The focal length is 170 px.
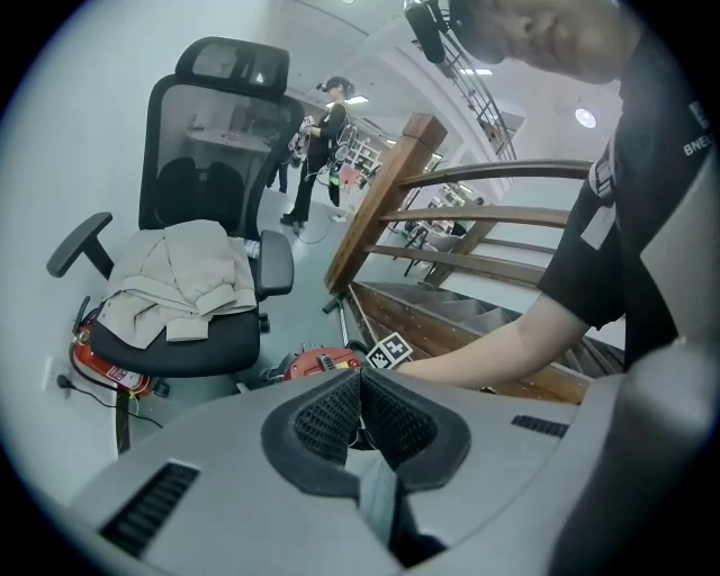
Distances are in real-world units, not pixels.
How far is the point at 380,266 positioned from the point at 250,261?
174.7cm

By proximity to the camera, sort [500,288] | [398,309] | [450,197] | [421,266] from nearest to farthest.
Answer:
[398,309], [500,288], [421,266], [450,197]

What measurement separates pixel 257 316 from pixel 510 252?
87.15 inches

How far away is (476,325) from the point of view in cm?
75.0

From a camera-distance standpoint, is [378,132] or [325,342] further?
[378,132]

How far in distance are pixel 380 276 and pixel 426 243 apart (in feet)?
2.40

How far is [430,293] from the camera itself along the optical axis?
61.15 inches

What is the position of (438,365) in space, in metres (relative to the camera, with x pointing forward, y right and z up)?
(0.312, 0.161, -0.160)

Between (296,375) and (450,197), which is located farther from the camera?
(450,197)

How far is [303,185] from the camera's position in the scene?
155.6 centimetres

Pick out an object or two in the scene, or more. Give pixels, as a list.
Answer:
- black office chair [214,114]
- crumpled beige garment [181,281]

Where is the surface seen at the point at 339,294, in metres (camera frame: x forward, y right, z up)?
(1.395, -0.166, -0.059)

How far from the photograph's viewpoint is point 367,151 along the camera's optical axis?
5.20 meters

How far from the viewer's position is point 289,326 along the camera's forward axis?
3.271 ft

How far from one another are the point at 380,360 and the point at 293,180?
300.4 cm

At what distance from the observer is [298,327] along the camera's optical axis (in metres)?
1.02

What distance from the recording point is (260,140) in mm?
395

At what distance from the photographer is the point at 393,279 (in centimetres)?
205.2
